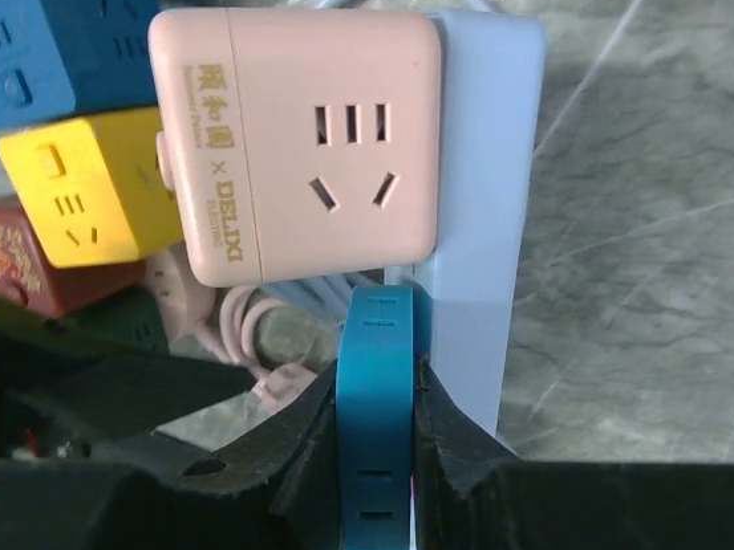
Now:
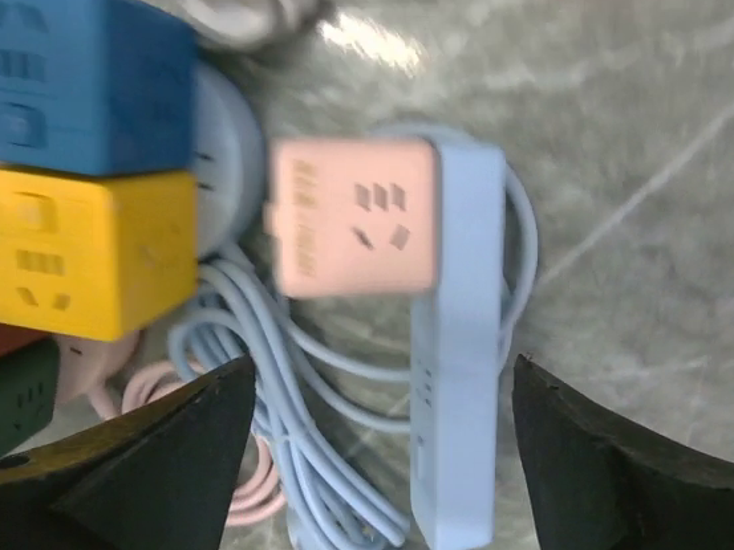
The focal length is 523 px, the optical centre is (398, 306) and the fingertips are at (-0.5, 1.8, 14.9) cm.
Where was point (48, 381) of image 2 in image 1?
[152, 324]
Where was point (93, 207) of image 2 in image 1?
[81, 142]
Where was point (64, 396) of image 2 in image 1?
[173, 337]
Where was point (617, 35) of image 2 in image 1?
out of view
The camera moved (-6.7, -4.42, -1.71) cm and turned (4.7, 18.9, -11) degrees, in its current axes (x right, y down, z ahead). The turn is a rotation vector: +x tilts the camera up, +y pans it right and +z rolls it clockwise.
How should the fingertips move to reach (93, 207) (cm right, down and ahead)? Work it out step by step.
Same point in image 1: (81, 142)
Lens distortion: small
With the camera's turn undone = (81, 142) rotated by (-4.7, -18.9, 11) degrees = (-158, 54)
Parallax in x = -158 - 93 = -251 px
Pixels from centre = -158 - 398 = -556 px
Depth = (focal length * move right - pixels from centre * move ahead) / parallax = (523 * (-6.7) - (-556) * (-1.71)) / (-251) = (-3504.1 - 950.76) / (-251) = -4454.86 / (-251) = 17.7 cm
Right of the camera ≈ -10.5 cm
Down from the camera ≈ -3.4 cm
Offset = (right, down, depth) - fingertips = (-10.5, -3.4, 17.7) - (-0.5, 1.8, 14.9) = (-10.0, -5.2, 2.8) cm
Between the fingers? no
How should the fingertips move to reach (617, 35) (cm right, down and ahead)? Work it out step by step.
Same point in image 1: out of view, so can't triangulate
Estimated depth ≈ 21.5 cm
Right of the camera ≈ 9.1 cm
Down from the camera ≈ -11.3 cm
Offset = (right, down, depth) - fingertips = (9.1, -11.3, 21.5) - (-0.5, 1.8, 14.9) = (9.6, -13.1, 6.6) cm
Between the fingers? no
